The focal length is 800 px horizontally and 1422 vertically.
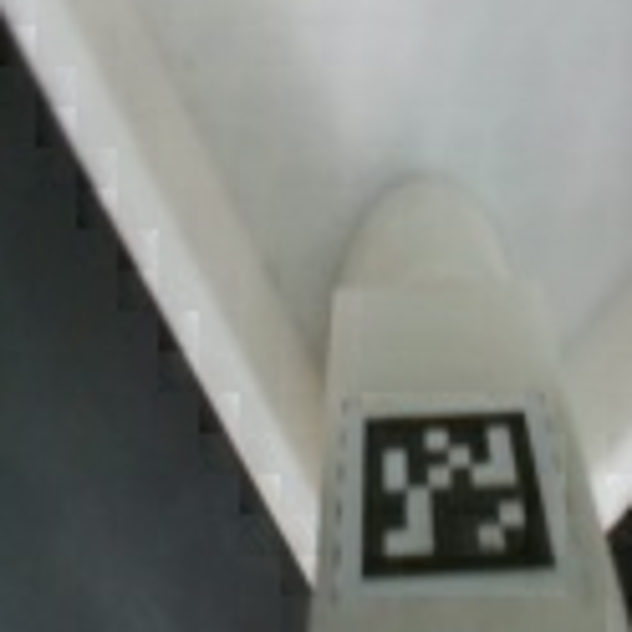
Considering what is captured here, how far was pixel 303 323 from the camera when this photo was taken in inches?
5.94

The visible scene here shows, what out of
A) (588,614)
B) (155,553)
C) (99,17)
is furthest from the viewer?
(155,553)

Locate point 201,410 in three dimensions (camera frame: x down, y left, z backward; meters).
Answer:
(0.010, 0.022, -0.159)

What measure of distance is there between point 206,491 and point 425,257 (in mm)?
57

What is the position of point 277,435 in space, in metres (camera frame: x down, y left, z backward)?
(0.010, 0.006, -0.126)

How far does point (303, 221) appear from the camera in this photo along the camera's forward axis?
147 mm

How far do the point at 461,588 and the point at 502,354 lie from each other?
28 mm

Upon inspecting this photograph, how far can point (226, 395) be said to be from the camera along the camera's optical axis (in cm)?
12.4

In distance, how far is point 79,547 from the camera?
6.54 inches

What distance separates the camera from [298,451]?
12.9cm

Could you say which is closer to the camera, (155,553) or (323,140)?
(323,140)

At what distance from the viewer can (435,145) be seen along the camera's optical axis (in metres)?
0.143

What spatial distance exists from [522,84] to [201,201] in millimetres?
56

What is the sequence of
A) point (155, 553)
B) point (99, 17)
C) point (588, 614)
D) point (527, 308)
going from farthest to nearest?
point (155, 553), point (99, 17), point (527, 308), point (588, 614)

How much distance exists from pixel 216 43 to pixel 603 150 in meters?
0.069

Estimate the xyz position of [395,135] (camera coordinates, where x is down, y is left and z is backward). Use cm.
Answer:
(-1.8, -1.4, -14.3)

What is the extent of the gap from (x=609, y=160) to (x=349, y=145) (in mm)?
47

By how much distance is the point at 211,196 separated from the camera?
140mm

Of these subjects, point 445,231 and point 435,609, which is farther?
point 445,231

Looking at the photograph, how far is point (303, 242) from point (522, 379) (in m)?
0.063

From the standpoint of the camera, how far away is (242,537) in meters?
0.165

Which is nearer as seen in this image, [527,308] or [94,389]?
[527,308]

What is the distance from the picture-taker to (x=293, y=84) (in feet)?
0.464
